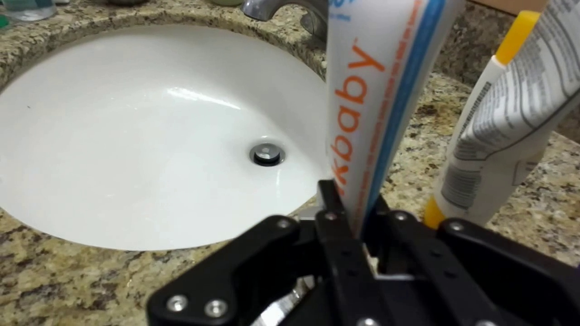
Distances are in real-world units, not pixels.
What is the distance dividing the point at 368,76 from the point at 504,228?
186 mm

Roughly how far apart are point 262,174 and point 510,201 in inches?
10.99

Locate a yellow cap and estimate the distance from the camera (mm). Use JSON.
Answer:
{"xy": [434, 213], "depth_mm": 211}

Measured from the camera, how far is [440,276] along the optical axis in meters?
0.087

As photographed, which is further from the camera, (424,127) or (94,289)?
(424,127)

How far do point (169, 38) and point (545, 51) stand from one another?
0.486 metres

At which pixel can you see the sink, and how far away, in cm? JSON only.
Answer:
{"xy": [136, 136], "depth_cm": 43.7}

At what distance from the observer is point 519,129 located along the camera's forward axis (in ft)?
0.458

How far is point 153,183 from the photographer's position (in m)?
0.392

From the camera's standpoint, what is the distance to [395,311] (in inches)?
3.26

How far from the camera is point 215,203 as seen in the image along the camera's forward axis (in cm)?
39.1

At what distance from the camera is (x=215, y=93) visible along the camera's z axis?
0.520 m

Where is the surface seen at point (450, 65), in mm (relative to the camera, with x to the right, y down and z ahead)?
(187, -116, 389)

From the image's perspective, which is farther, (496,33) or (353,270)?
(496,33)

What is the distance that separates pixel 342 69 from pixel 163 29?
1.549 feet

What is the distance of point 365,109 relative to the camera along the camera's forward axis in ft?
0.375

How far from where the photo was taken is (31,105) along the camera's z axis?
38.3 cm

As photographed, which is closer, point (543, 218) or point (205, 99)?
point (543, 218)

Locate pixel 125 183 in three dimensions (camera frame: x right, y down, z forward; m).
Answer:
(-0.186, 0.022, 0.377)
